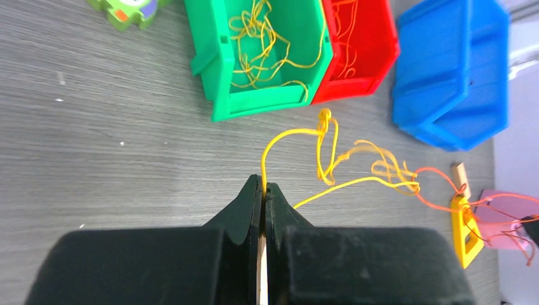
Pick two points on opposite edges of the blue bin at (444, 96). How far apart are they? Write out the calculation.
Physical size ≈ 17.5 cm
Edges: (395, 74), (508, 76)
Size in the image = √((508 − 395)² + (76 − 74)²) = 113 px
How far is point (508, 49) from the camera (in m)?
0.45
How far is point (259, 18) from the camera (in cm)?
30.6
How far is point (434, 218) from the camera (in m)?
0.50
